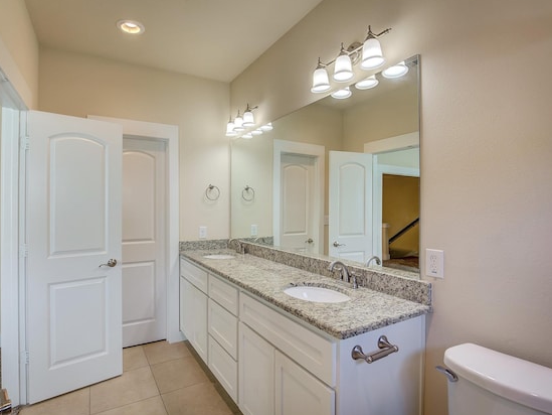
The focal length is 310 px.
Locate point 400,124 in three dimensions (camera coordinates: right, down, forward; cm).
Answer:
(61, -41, 155)

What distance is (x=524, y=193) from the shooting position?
3.62ft

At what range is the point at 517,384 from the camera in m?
0.93

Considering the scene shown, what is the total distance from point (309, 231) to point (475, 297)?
112 centimetres

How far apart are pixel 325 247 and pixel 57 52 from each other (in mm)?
2584

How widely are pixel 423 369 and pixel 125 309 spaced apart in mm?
2452

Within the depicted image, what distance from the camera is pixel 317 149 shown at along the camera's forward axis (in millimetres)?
2125

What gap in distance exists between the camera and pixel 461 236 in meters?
1.28

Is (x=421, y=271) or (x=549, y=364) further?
(x=421, y=271)

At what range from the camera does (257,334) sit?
1557mm

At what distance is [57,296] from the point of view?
201cm

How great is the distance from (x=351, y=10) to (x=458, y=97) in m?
0.87

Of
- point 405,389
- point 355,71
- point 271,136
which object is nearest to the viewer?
point 405,389

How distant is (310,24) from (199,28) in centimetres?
80

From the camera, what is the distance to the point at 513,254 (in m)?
1.13

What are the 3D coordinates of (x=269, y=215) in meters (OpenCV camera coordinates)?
(-0.06, 0.06, 2.59)

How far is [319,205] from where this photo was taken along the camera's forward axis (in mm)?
2145

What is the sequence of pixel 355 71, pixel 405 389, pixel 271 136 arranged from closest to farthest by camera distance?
pixel 405 389
pixel 355 71
pixel 271 136

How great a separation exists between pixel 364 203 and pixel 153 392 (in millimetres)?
1907

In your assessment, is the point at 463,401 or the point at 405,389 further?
the point at 405,389

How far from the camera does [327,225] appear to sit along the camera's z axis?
80.9 inches

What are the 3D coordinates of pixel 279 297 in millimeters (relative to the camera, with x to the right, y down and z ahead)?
(12, 424, 1441)
